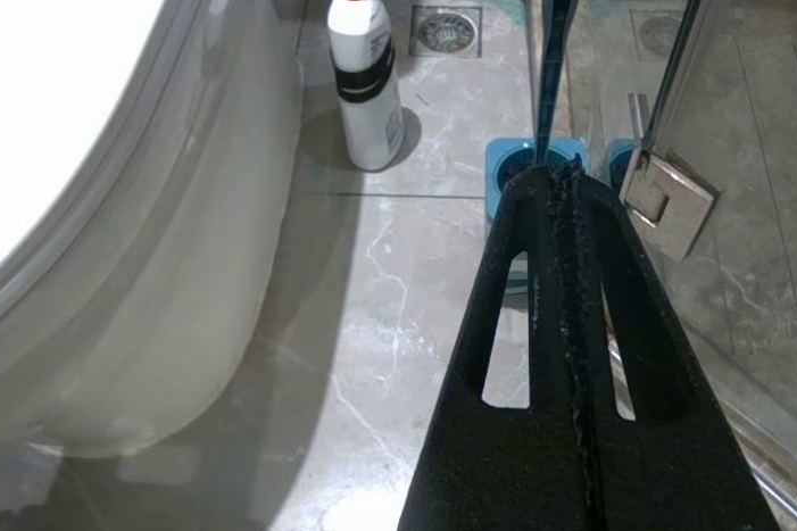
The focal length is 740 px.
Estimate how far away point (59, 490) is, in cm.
63.4
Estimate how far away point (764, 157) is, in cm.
41.9
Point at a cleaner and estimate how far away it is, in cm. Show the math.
Position in the image: (362, 67)
Edges: (334, 69), (394, 60)
Size in pixels = √((394 - 334)² + (69 - 60)²) = 61 px
True size ≈ 6.0 cm
Depth = focal length × true size / size in pixels = 740 × 6.0 / 61 = 72.8 cm
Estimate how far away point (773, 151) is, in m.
0.41
